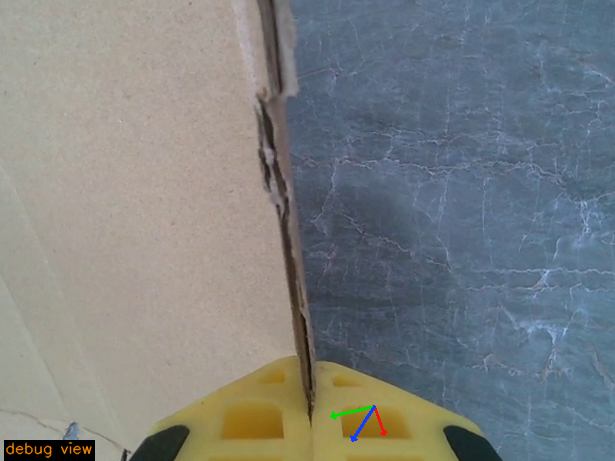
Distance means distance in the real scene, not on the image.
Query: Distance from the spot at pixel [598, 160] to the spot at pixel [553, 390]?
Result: Approximately 131 millimetres.
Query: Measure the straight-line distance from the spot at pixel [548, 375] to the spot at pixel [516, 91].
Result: Just about 165 millimetres.
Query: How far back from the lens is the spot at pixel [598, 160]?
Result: Its depth is about 230 millimetres.
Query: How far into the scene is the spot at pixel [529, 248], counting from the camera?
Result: That's 235 millimetres.
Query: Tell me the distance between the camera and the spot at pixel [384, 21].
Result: 272 millimetres from the camera.
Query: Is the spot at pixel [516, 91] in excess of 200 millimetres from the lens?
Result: yes
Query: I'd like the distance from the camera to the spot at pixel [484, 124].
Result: Roughly 249 millimetres.
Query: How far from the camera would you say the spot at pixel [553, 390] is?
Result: Maybe 225 millimetres.
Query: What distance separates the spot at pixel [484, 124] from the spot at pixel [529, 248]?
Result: Approximately 79 millimetres.
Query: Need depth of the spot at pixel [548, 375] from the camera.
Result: I'd say 227 millimetres.
